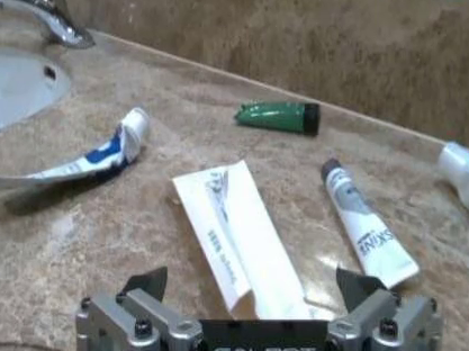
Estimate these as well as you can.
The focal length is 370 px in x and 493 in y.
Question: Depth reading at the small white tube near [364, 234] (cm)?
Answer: 28.1

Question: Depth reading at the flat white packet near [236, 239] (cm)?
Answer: 27.3

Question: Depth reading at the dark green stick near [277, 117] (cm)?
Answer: 43.1

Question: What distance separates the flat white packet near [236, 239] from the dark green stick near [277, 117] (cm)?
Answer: 18.4

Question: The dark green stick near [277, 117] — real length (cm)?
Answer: 9.9

